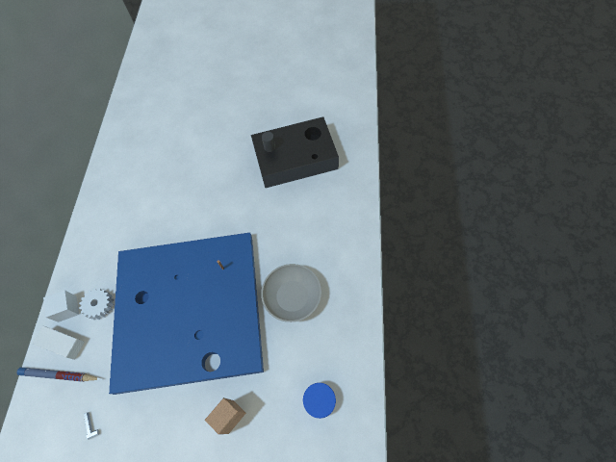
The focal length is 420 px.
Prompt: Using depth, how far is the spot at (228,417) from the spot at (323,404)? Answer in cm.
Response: 12.3

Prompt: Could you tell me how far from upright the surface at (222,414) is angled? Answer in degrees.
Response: 90

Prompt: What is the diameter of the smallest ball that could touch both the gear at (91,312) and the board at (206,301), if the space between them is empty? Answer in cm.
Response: 0.9

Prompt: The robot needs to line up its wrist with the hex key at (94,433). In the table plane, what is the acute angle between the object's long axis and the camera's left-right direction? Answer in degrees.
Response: 66

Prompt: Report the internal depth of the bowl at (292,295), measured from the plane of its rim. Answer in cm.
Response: 2.0

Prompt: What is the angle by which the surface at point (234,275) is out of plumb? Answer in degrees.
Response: 90

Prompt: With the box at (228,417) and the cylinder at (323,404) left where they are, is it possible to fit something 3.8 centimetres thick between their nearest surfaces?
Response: Yes.

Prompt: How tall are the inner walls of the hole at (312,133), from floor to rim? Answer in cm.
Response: 2.1

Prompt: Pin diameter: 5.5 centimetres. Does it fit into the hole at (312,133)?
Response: No.

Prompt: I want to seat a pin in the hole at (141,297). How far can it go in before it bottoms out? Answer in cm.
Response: 1.5

